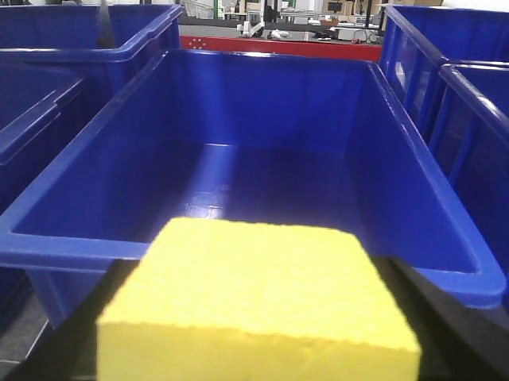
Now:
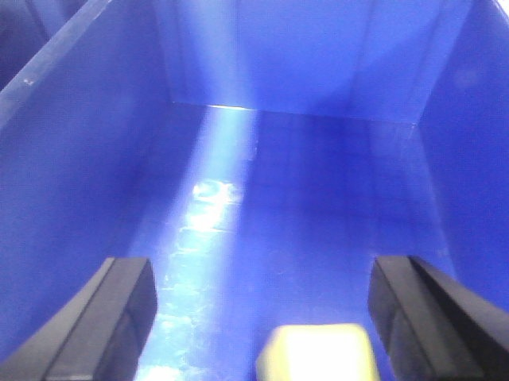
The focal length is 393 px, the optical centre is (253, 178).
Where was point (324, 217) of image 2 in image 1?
[281, 201]
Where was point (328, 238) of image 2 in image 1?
[282, 211]
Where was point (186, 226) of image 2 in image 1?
[192, 205]
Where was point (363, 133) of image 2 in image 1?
[309, 158]
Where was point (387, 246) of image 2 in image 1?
[320, 215]
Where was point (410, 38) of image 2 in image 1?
[331, 96]
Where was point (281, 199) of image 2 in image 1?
[254, 193]
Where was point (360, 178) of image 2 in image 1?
[306, 182]
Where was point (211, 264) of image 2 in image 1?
hidden
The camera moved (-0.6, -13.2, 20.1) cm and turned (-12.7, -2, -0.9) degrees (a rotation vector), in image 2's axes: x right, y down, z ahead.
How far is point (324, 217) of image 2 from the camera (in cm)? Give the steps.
Match in image 1: (281, 201)
Lens distortion: small
Corrected for the turn = (281, 201) rotated by (12.7, 2, 0.9) degrees = (296, 114)
Parallax in y = 114 - 217 = -103 px
Pixels from centre = 114 - 178 = -64 px
Depth = (focal length · move down - pixels from centre · move ahead) / parallax = (393 · (-13.2) - (-64) · 20.1) / (-103) = (-5187.6 - (-1286.4)) / (-103) = -3901.2 / (-103) = 37.9 cm
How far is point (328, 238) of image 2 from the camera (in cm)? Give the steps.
Match in image 1: (282, 211)
Lens distortion: small
Corrected for the turn = (282, 211) rotated by (12.7, 2, 0.9) degrees = (296, 124)
Parallax in y = 124 - 238 = -114 px
Pixels from centre = 124 - 178 = -54 px
Depth = (focal length · move down - pixels from centre · move ahead) / parallax = (393 · (-13.2) - (-54) · 20.1) / (-114) = (-5187.6 - (-1085.4)) / (-114) = -4102.2 / (-114) = 36.0 cm
